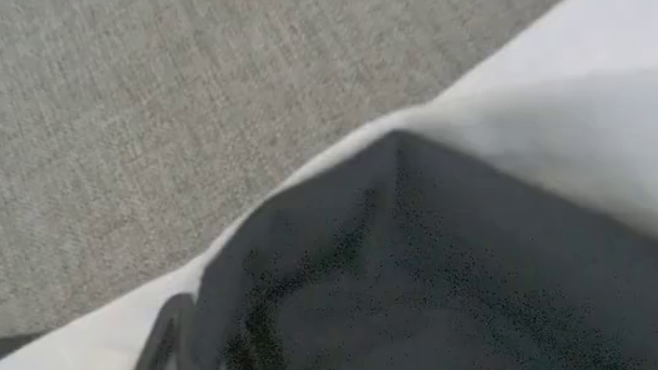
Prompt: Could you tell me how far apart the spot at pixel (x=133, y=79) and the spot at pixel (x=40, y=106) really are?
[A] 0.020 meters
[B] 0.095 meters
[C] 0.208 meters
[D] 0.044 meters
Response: [A] 0.020 meters

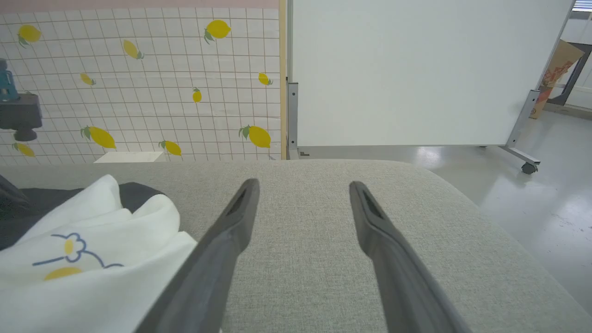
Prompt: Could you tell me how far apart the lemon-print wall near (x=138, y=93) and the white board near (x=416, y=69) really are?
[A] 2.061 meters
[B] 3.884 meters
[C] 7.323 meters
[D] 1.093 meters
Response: [D] 1.093 meters

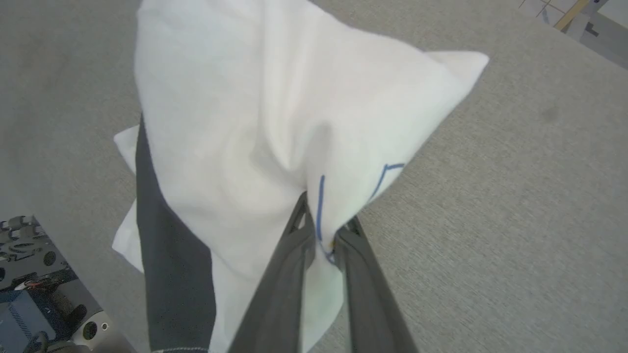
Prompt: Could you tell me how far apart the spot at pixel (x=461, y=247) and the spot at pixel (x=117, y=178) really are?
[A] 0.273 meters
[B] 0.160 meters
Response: [A] 0.273 meters

